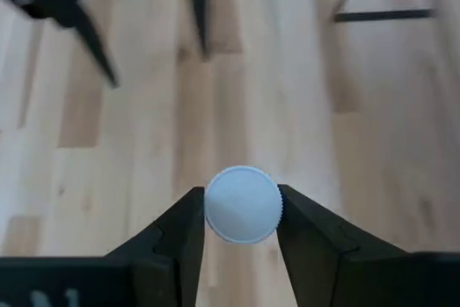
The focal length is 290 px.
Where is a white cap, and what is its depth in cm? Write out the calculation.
Location: (244, 196)
Endpoints: (243, 166), (243, 243)
Apparent size = 243 - 166 = 77 px
Real size ≈ 2.6 cm
Distance = focal length × real size / apparent size = 290 × 2.6 / 77 = 9.8 cm
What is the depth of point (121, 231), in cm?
29.3
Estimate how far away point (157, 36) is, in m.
0.363
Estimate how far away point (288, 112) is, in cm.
32.3
